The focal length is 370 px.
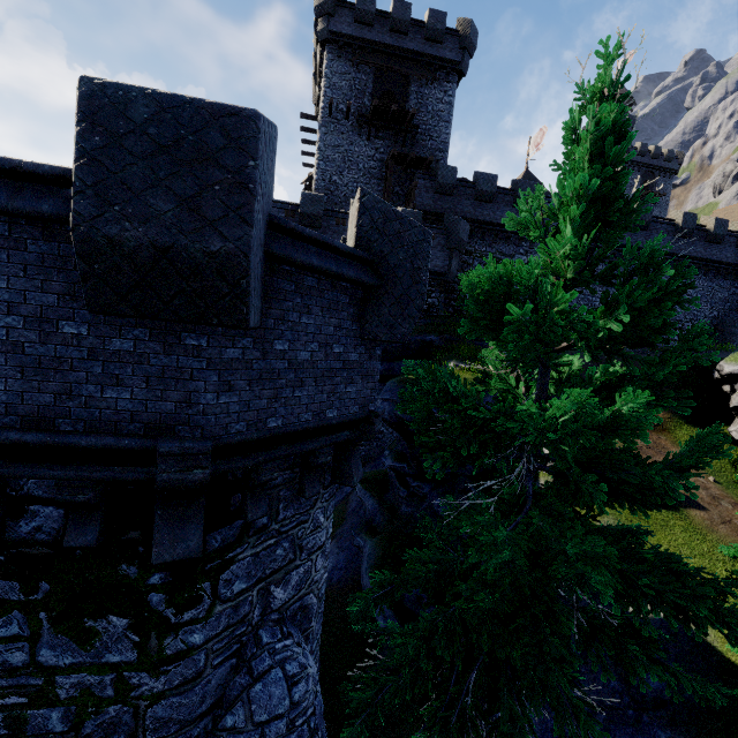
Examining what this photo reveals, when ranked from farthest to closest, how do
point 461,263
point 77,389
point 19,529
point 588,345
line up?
point 461,263
point 588,345
point 19,529
point 77,389

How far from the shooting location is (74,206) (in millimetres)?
2871

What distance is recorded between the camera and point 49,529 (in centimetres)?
413

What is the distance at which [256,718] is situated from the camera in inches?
198

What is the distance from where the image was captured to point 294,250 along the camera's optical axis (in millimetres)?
4301

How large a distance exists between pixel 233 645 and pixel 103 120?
20.6ft

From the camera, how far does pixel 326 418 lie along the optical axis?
17.8 feet

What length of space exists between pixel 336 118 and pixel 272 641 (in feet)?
99.9

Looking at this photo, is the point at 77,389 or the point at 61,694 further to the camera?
the point at 61,694

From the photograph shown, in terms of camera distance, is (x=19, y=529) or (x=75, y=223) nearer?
(x=75, y=223)

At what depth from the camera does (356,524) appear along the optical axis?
1816 centimetres

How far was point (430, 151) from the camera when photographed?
27.8 metres

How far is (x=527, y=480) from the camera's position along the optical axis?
5.89 meters

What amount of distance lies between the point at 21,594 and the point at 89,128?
4.91 meters

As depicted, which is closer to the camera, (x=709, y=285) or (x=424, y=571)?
(x=424, y=571)

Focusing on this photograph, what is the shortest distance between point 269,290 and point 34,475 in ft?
9.83

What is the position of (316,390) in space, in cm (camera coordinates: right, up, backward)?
(-73, -30, -516)

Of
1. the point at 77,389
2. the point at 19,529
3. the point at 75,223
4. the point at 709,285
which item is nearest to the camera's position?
the point at 75,223

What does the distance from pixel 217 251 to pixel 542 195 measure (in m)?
5.12

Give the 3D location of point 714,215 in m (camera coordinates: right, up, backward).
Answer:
(45.83, 20.43, -48.97)

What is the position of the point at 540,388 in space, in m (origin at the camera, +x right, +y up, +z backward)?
(2.72, -0.30, -5.86)

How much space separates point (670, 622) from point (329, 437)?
5.17 meters

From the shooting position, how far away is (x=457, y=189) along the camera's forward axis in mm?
26094
